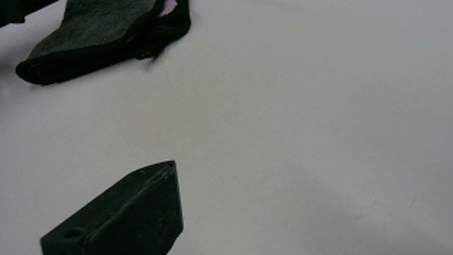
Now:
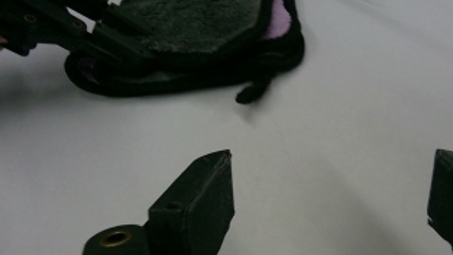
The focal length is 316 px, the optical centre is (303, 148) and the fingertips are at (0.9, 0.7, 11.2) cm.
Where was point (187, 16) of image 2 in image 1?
[107, 19]
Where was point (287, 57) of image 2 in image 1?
[175, 28]
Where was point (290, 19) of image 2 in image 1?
[176, 4]
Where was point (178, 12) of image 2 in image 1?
[102, 17]
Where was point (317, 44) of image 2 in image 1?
[201, 19]
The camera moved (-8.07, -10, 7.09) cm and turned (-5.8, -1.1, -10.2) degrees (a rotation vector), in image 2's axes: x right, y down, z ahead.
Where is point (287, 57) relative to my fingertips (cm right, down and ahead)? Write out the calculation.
Same point in image 1: (175, 28)
Lens distortion: small
Corrected for the turn = (175, 28) rotated by (5.8, 1.1, 10.2) degrees = (203, -31)
Disparity in y = -31 - 57 = -88 px
Pixels from centre = -31 - 148 = -179 px
Depth = (focal length * move down - pixels from centre * move ahead) / disparity = (316 * (-10) - (-179) * 7.09) / (-88) = (-3160 - (-1269.11)) / (-88) = -1890.89 / (-88) = 21.5 cm
Right of the camera = (x - centre x) * depth / focal length = (287 - 303) * 21.5 / 316 = -1.1 cm
Down from the camera = (y - centre y) * depth / focal length = (57 - 148) * 21.5 / 316 = -6.2 cm
From the fingertips = (right, down, depth) - fingertips = (-1.1, -6.2, 21.5) - (0.9, 0.7, 11.2) = (-2.0, -6.9, 10.3) cm
Between the fingers? no
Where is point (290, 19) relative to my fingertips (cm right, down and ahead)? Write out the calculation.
Same point in image 1: (176, 4)
Lens distortion: small
Corrected for the turn = (176, 4) rotated by (5.8, 1.1, 10.2) degrees = (208, -57)
Disparity in x = 208 - 290 = -82 px
Pixels from centre = 208 - 303 = -95 px
Depth = (focal length * move right - pixels from centre * move ahead) / disparity = (316 * (-8.07) - (-95) * 7.09) / (-82) = (-2550.12 - (-673.55)) / (-82) = -1876.57 / (-82) = 22.9 cm
Right of the camera = (x - centre x) * depth / focal length = (290 - 303) * 22.9 / 316 = -0.9 cm
Down from the camera = (y - centre y) * depth / focal length = (19 - 148) * 22.9 / 316 = -9.3 cm
From the fingertips = (right, down, depth) - fingertips = (-0.9, -9.3, 22.9) - (0.9, 0.7, 11.2) = (-1.8, -10.0, 11.7) cm
Between the fingers? no
